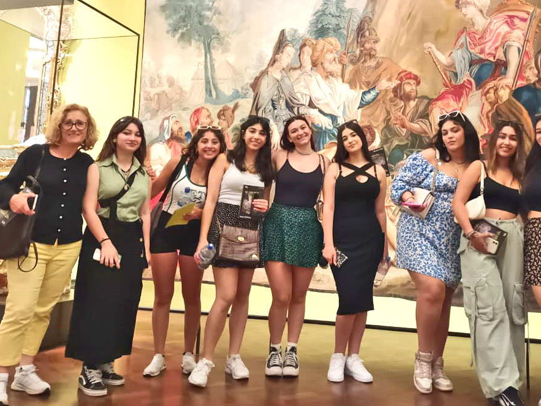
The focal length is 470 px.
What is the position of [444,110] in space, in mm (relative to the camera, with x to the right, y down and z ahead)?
(2261, -1198, 5943)

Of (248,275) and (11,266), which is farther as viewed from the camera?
(248,275)

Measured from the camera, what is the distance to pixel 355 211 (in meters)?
3.44

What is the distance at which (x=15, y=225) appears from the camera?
112 inches

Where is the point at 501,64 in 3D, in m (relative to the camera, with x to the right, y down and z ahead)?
(2.91, -1.74, 5.72)

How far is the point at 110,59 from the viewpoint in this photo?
627 centimetres

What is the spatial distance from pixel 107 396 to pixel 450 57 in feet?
17.9

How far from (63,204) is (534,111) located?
17.3 ft

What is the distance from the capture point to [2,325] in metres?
2.90

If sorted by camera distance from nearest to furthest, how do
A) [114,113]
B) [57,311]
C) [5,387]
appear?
[5,387] < [57,311] < [114,113]

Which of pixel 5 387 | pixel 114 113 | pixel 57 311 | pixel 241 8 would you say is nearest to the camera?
pixel 5 387

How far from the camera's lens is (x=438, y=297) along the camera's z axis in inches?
121

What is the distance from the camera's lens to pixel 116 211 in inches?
124

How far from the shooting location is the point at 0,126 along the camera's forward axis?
232 inches

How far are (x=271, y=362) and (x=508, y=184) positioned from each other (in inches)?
82.6

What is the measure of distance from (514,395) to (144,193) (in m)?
2.66

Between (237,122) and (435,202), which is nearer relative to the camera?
(435,202)

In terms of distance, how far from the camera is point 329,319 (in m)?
6.21

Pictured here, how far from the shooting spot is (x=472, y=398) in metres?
3.02

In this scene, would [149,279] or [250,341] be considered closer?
[250,341]

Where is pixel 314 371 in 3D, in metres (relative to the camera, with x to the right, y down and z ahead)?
(0.35, 1.34, 3.70)

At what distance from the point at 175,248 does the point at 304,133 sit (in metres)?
1.31

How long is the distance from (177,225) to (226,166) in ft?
1.96
